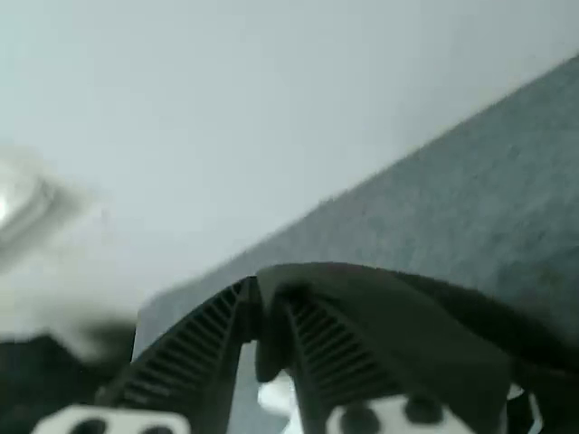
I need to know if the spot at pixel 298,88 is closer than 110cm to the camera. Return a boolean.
true
